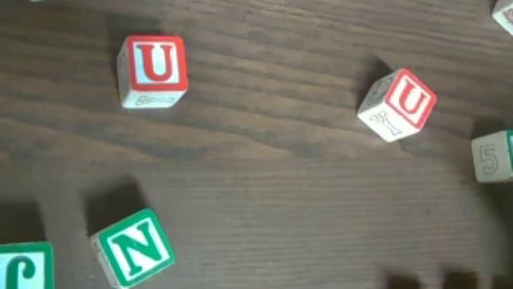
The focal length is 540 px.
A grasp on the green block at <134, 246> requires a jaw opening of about 3.2 centimetres.
